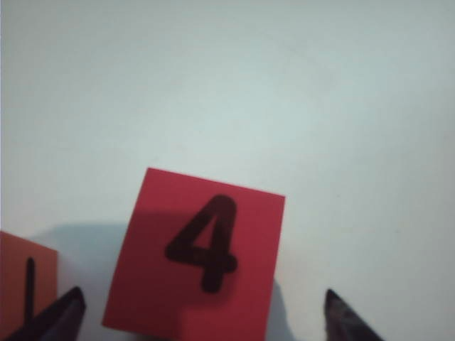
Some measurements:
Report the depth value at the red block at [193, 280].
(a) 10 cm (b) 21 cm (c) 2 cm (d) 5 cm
a
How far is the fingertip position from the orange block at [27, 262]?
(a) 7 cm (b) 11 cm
a
